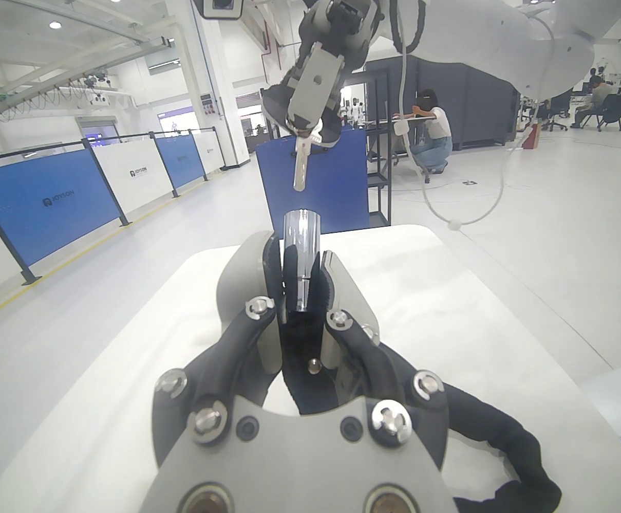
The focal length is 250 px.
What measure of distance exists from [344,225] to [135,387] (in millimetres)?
826

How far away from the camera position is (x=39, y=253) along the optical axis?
201.9cm

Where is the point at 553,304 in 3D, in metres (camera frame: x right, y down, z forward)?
(1.112, 0.216, 1.085)

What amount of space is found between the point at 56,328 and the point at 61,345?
22.7cm

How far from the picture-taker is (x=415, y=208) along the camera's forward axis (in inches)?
90.92

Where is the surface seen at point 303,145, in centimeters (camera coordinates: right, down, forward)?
(-0.5, -7.6, 16.9)

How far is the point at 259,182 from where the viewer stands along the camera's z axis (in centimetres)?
414.3

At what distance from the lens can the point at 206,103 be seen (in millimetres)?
4905

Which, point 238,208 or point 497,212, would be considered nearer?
point 497,212

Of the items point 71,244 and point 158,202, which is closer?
point 71,244

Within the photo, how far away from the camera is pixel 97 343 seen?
49.71 inches

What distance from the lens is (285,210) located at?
991mm

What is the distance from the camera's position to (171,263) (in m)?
1.972

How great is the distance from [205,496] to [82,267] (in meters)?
2.967

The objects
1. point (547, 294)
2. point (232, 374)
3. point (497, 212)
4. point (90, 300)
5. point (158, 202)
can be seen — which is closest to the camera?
point (232, 374)

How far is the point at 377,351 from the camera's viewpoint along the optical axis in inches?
3.22

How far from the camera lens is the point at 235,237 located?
2268 mm

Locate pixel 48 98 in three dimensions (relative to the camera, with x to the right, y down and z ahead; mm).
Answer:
(-5151, -3111, 4197)

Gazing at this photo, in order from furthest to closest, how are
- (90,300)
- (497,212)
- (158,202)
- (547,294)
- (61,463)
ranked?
1. (158,202)
2. (497,212)
3. (90,300)
4. (547,294)
5. (61,463)

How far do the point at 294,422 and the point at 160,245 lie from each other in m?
2.705

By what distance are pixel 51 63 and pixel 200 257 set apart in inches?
265.35

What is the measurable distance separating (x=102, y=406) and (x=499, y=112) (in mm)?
5597

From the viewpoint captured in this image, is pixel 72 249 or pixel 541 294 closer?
pixel 541 294
